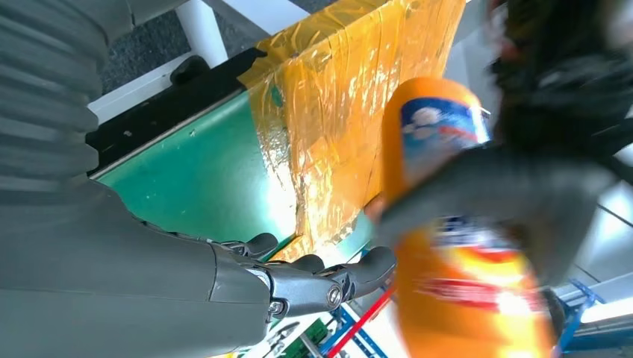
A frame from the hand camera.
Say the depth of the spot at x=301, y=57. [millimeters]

~191 mm

